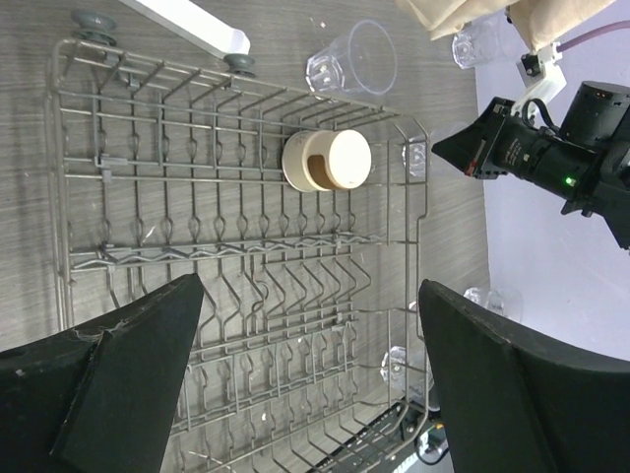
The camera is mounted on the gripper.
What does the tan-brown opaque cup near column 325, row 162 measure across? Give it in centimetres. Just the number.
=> 6.6
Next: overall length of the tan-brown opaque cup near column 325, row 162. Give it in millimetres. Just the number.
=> 104
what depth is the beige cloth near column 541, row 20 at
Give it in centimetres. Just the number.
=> 20.4
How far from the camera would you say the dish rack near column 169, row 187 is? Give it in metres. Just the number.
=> 0.398
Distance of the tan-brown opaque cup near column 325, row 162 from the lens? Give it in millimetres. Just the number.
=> 414
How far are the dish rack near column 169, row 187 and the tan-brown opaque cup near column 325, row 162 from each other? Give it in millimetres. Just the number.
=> 165
